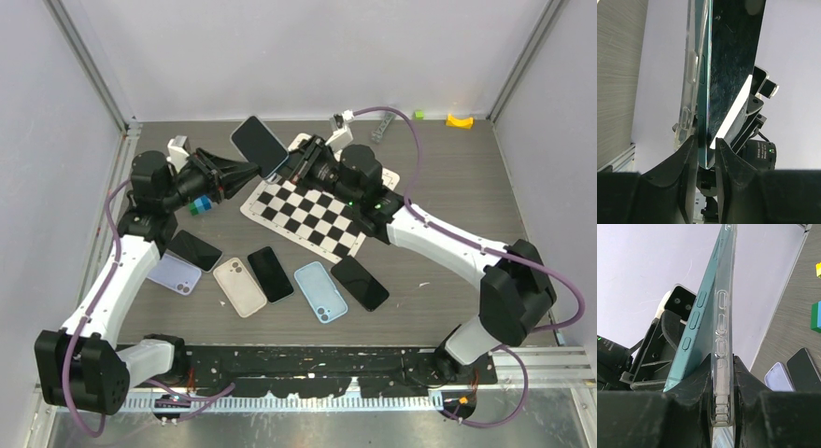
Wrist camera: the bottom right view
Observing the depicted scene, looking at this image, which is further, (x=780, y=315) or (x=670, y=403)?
(x=780, y=315)

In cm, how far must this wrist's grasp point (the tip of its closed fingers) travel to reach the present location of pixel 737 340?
58.6

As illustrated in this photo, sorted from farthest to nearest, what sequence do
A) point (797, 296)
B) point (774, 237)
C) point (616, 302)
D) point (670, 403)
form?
point (774, 237)
point (616, 302)
point (797, 296)
point (670, 403)

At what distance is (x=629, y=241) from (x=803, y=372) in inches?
22.68

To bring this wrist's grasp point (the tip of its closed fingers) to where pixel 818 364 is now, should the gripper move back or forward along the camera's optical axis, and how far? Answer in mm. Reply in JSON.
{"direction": "forward", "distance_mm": 278}

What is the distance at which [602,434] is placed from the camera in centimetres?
3.2

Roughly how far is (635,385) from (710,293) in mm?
132

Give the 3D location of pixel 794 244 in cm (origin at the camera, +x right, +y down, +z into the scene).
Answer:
(30.4, -32.4, 68.8)

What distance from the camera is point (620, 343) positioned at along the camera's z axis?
64.1 centimetres

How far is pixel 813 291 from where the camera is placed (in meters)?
0.511

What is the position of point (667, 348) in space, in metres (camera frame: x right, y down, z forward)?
(-0.045, 0.014, 0.226)

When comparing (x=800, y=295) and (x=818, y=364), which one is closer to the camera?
(x=818, y=364)

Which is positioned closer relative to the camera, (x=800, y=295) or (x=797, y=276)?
(x=800, y=295)

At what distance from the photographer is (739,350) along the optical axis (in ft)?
2.426

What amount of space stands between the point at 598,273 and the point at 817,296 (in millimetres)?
592

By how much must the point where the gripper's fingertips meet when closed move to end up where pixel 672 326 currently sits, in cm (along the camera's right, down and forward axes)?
(-5.1, -2.8, 8.6)

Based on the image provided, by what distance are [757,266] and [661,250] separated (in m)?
0.312

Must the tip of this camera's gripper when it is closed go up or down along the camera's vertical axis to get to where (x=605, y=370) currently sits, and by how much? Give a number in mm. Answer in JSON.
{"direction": "down", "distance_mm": 28}

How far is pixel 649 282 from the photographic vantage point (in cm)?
61.7

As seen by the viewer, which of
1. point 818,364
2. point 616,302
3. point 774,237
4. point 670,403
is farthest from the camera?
point 774,237

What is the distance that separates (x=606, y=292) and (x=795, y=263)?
58.5cm

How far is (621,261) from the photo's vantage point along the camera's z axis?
1.925ft

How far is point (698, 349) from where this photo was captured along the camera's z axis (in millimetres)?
117

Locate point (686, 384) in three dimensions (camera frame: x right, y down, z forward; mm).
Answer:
(-10, 21, 89)

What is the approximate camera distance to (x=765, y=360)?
2.022 feet

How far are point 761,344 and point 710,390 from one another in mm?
618

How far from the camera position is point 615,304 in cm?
61.1
